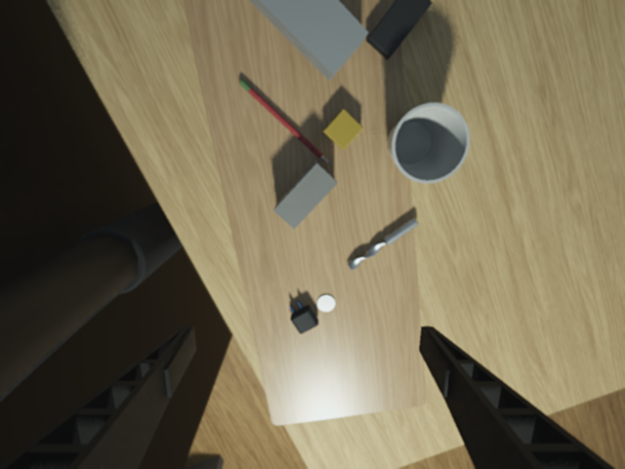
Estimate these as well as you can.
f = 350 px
vertical TCP jog to the block at pixel 343,129 in wrist frame - 7.6 cm up
gripper translation to the block at pixel 305,194 - 0.4 cm left; 0.3 cm up; 29.7 cm forward
lateral correction for the pen at pixel 282,120 - left
the block at pixel 316,29 vert. offset from the gripper axis, wrist cam - 17.2 cm up
lateral move to align with pixel 294,302 - 2.0 cm left
the block at pixel 343,129 sideways distance from gripper - 4.0 cm right
jaw tips to the pen at pixel 282,120 forward along the gripper's axis - 33.3 cm
